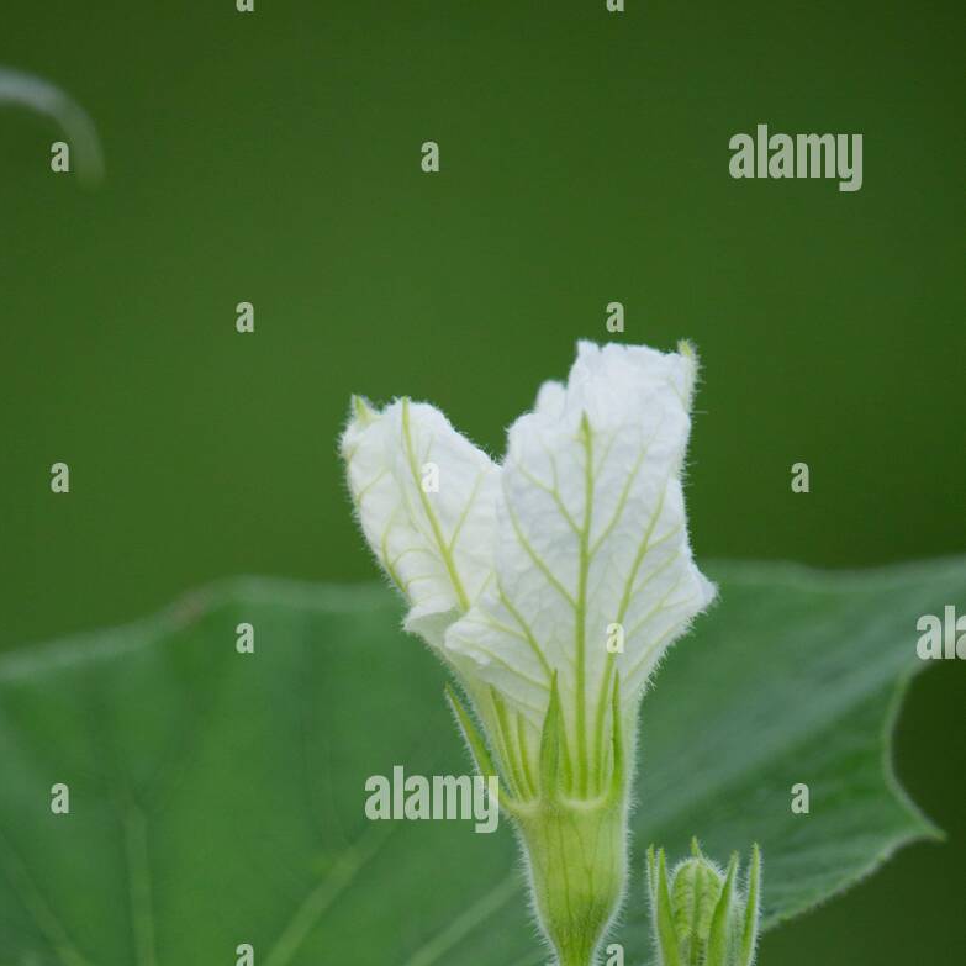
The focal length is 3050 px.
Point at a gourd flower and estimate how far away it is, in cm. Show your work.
Position in the image: (548, 594)
Edges: (543, 388), (579, 954)
Apparent size = √((579 − 543)² + (954 − 388)²) = 567 px
Physical size ≈ 8.2 cm
Distance from the camera = focal length × physical size ÷ apparent size = 3050 × 8.2 ÷ 567 = 44.1 cm
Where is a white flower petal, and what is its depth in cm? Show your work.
Position in the image: (589, 545)
Edges: (582, 786), (631, 347)
Apparent size = √((631 − 582)² + (786 − 347)²) = 442 px
Physical size ≈ 6.2 cm
Distance from the camera = focal length × physical size ÷ apparent size = 3050 × 6.2 ÷ 442 = 42.8 cm
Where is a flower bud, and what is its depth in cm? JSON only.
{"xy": [702, 950], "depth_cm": 43.2}
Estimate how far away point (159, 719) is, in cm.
64.0
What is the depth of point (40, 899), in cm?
59.8
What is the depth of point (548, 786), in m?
0.439
